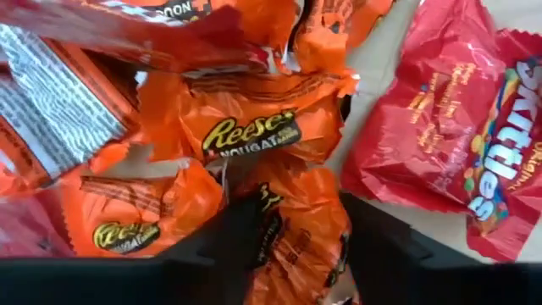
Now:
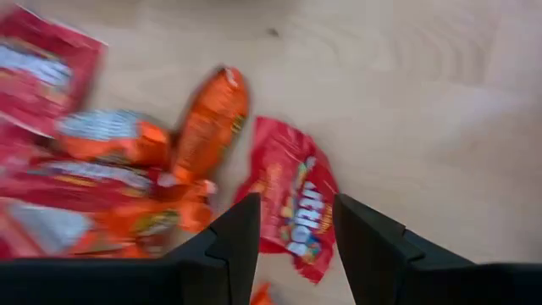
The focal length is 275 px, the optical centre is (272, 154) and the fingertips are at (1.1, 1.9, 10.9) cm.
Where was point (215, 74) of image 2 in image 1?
out of view
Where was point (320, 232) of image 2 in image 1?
[512, 187]
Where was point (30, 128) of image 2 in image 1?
out of view
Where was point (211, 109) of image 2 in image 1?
out of view
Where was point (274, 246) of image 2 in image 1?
[450, 202]
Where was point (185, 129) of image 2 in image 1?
out of view
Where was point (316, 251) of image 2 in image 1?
[503, 215]
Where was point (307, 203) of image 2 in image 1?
[509, 136]
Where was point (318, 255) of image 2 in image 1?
[503, 221]
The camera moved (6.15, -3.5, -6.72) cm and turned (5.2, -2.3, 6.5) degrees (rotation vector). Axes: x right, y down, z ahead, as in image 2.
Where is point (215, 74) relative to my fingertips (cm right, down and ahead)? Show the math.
In image 1: out of view, so can't triangulate
Estimated depth ≈ 16.0 cm
Right of the camera = (x - centre x) * depth / focal length = (215 - 272) * 16.0 / 275 = -3.3 cm
Down from the camera = (y - centre y) * depth / focal length = (74 - 154) * 16.0 / 275 = -4.7 cm
From the fingertips = (right, down, depth) - fingertips = (-3.3, -4.7, 16.0) - (1.1, 1.9, 10.9) = (-4.4, -6.6, 5.1) cm
If I closed now, would that point be between the fingertips? no
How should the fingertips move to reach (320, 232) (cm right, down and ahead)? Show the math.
In image 1: (512, 187)
Lens distortion: small
With the camera's turn undone = (512, 187) rotated by (-5.2, 2.3, -6.5) degrees = (539, 185)
Parallax in x = 539 - 320 = 219 px
Pixels from centre = 539 - 272 = 267 px
Depth = (focal length * move right - pixels from centre * move ahead) / parallax = (275 * 6.15 - 267 * (-6.72)) / 219 = (1691.25 - (-1794.24)) / 219 = 3485.49 / 219 = 15.9 cm
Right of the camera = (x - centre x) * depth / focal length = (320 - 272) * 15.9 / 275 = 2.8 cm
Down from the camera = (y - centre y) * depth / focal length = (232 - 154) * 15.9 / 275 = 4.5 cm
From the fingertips = (right, down, depth) - fingertips = (2.8, 4.5, 15.9) - (1.1, 1.9, 10.9) = (1.7, 2.6, 5.0) cm
If I closed now, would that point be between the fingertips? no
